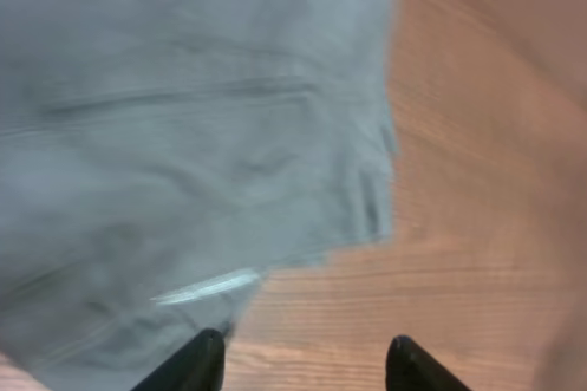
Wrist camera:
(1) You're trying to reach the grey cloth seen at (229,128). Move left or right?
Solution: left
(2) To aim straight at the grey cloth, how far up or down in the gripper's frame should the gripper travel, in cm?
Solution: 2.4 up
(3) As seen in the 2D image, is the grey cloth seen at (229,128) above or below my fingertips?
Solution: above
